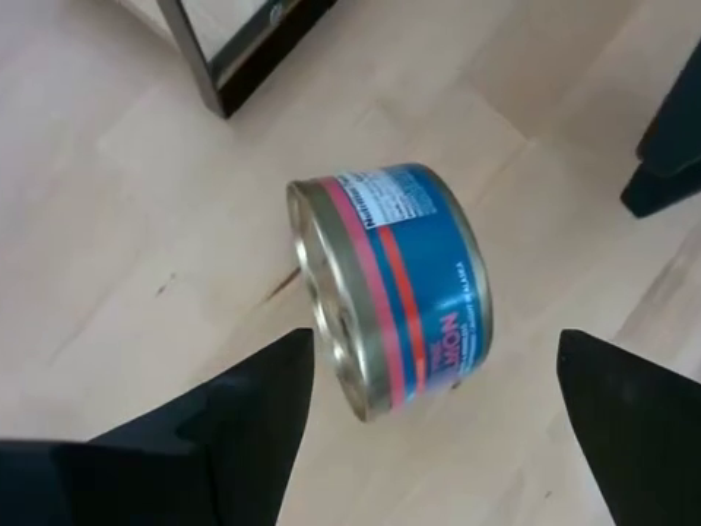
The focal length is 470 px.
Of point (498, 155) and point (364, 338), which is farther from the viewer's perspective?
point (498, 155)

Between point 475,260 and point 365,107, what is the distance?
0.110m

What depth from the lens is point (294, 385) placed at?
9.0cm

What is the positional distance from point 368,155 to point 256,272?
0.235 ft

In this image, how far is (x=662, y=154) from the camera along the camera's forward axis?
12.0 centimetres

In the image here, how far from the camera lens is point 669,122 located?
118mm

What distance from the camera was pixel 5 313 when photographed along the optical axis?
194 millimetres

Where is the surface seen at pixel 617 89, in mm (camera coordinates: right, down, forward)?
(134, -87, 230)

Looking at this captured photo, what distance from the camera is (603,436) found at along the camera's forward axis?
7.7 cm

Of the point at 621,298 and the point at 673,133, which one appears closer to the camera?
the point at 673,133

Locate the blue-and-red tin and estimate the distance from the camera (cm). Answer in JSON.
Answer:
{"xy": [396, 287], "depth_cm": 12.7}

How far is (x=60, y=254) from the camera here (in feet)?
0.647

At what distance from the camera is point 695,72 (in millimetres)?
114

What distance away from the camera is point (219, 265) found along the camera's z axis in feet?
0.669

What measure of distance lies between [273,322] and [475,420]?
0.102 metres

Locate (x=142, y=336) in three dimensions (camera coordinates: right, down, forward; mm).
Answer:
(-85, 30, 199)

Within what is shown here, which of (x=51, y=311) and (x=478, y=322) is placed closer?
(x=478, y=322)
